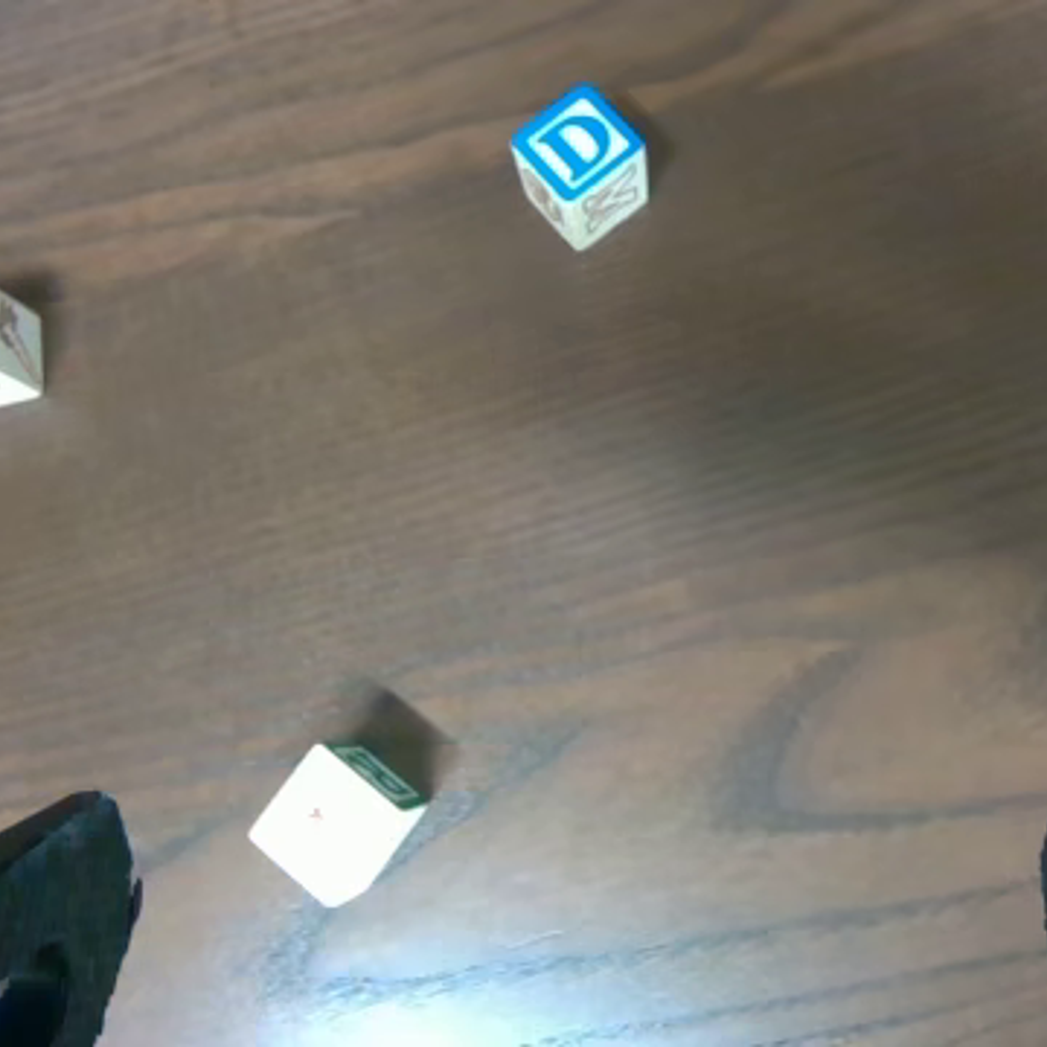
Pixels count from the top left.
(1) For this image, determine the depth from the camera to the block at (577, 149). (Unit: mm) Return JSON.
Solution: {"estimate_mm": 276}
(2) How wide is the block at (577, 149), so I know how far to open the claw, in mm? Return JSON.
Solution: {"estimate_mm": 34}
